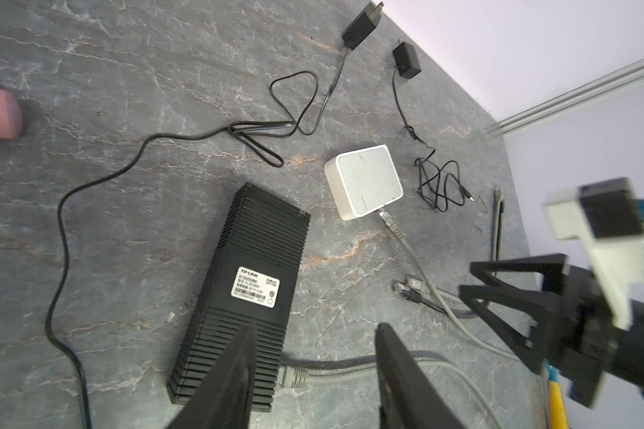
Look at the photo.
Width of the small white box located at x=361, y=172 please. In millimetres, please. 70 millimetres.
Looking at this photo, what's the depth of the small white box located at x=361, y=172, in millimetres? 308 millimetres.
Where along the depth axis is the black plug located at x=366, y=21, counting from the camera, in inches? 14.4 inches.
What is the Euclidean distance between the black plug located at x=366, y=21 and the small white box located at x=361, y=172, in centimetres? 21.0 centimetres.
